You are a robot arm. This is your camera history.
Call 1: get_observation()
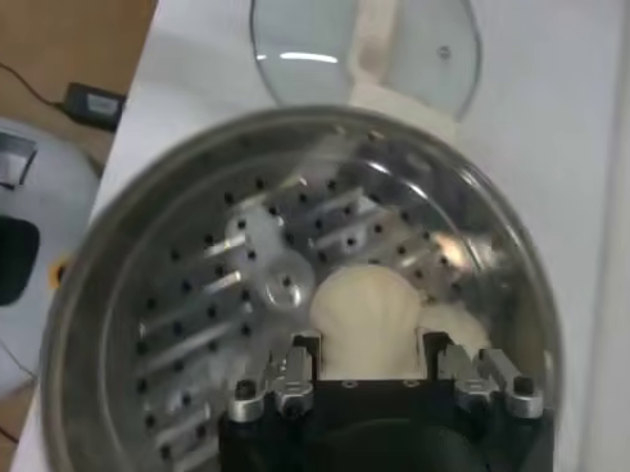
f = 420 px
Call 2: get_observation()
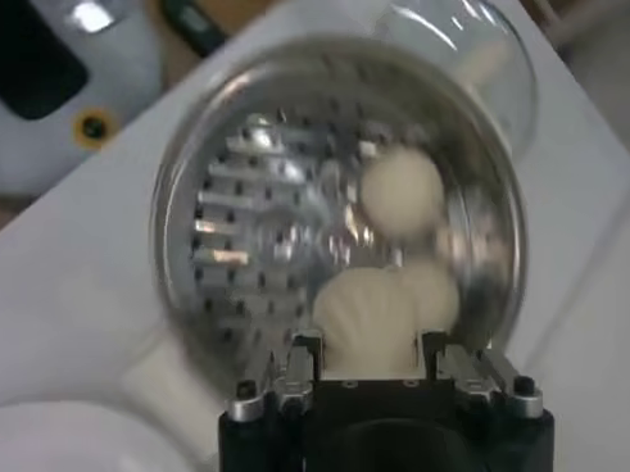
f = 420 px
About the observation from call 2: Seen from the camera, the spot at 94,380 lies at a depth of 17.3 inches.
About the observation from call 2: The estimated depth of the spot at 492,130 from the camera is 13.8 inches.
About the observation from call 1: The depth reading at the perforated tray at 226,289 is 12.1 inches.
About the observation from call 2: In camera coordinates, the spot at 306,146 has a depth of 14.8 inches.
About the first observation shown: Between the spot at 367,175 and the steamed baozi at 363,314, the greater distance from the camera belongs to the spot at 367,175.
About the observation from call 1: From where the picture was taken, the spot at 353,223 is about 12.9 inches away.
